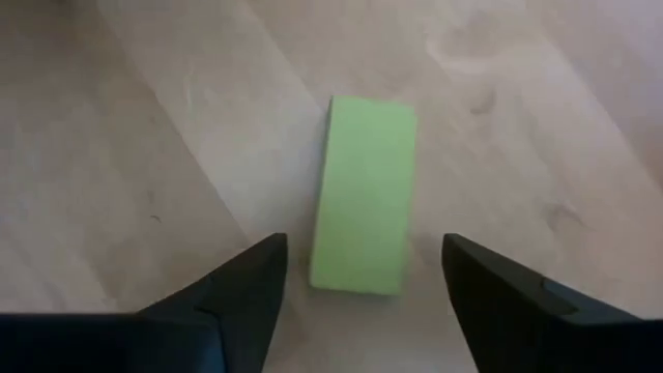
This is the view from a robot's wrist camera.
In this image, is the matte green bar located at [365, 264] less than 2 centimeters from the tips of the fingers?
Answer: yes
